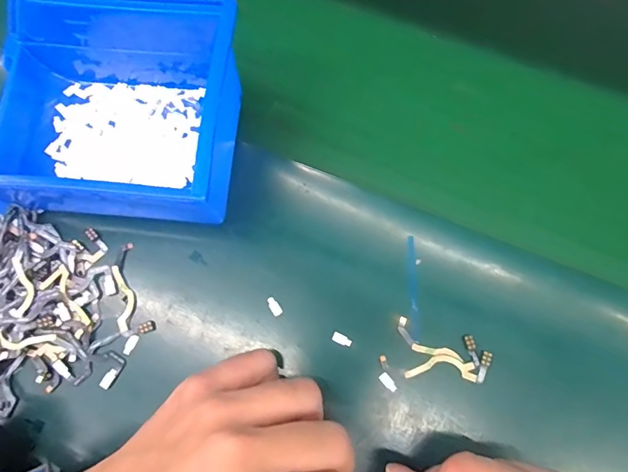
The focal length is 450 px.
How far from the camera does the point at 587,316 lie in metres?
0.248

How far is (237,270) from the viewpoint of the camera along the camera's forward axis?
26.4 centimetres

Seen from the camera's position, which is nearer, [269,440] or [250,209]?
[269,440]

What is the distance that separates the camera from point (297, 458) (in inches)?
7.17

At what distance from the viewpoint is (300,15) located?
1.147 feet

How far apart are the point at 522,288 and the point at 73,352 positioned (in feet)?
0.836

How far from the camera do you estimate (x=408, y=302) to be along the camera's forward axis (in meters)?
0.254

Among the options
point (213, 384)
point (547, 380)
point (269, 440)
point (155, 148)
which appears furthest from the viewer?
point (155, 148)

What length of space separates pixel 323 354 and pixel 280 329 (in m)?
0.027

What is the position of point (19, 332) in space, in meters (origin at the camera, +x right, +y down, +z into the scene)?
(-0.163, 0.054, 0.249)

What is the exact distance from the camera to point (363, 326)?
25.2 centimetres

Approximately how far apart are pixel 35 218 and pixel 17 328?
0.216 feet

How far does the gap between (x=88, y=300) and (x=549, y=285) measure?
26.2 centimetres

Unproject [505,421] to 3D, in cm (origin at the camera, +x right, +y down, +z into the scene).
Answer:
(10.2, 9.9, 24.0)

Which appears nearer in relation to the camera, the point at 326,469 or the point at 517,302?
the point at 326,469

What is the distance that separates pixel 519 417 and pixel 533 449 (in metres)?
0.017

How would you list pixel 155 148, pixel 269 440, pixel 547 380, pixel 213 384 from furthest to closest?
1. pixel 155 148
2. pixel 547 380
3. pixel 213 384
4. pixel 269 440

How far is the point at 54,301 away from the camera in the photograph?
256 millimetres

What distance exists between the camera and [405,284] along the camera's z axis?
257mm

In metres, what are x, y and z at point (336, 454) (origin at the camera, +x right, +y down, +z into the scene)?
(0.010, 0.093, 0.191)

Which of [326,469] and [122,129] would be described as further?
[122,129]

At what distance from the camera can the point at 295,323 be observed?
0.836ft

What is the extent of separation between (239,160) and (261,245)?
0.055m
